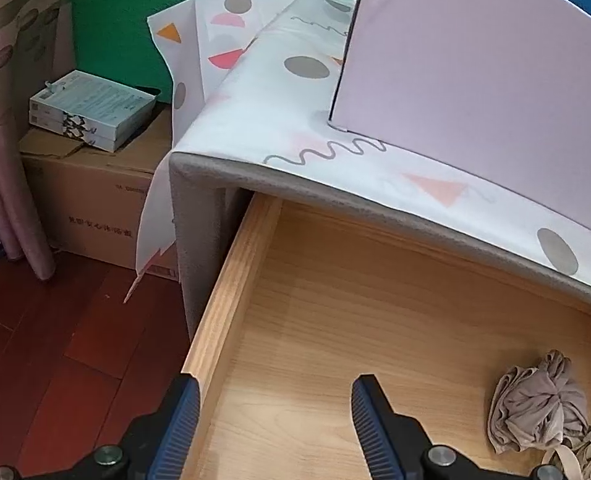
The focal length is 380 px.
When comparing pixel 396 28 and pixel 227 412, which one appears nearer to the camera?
pixel 396 28

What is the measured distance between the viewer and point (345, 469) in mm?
214

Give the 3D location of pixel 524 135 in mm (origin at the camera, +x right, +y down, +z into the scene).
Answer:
(122, -58, 171)

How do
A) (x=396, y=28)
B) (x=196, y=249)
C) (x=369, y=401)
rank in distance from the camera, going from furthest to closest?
(x=196, y=249), (x=396, y=28), (x=369, y=401)

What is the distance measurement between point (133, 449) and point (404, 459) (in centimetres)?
6.1

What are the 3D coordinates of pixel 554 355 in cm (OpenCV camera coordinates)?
(21.4, 8.7, 24.8)

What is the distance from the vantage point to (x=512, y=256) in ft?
0.54

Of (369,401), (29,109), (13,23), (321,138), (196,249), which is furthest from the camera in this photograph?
(29,109)

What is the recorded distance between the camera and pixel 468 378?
10.69 inches

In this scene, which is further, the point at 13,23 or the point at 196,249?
the point at 13,23

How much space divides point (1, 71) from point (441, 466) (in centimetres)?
47.1

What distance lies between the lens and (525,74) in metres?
0.15

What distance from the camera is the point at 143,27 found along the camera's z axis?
0.50 metres

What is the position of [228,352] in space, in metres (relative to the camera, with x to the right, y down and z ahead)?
(-0.041, 0.068, 0.221)

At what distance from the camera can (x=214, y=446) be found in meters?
0.21

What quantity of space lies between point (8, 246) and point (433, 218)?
2.285 ft

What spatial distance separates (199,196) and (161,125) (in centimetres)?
43.9

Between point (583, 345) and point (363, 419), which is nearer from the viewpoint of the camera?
point (363, 419)

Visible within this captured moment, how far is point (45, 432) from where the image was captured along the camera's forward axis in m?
0.43

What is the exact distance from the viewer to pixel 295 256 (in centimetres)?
31.5

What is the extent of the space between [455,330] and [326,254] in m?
0.13

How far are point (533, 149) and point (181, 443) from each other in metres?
0.21

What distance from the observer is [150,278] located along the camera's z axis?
0.64 metres
